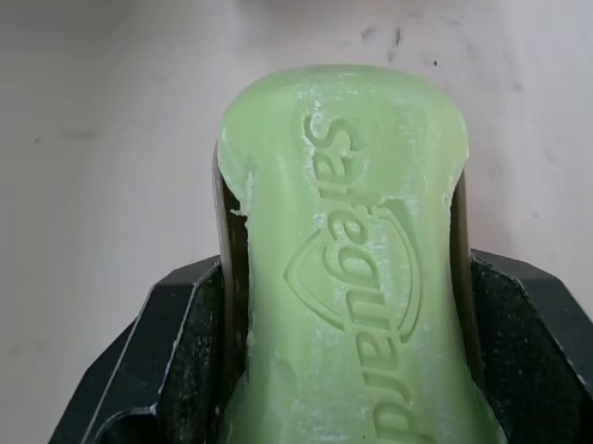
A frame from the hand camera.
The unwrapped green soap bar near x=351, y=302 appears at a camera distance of 2.9 inches.
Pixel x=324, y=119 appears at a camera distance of 3.3 inches.
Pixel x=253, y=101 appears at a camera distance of 3.5 inches.
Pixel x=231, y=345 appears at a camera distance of 3.3 inches.
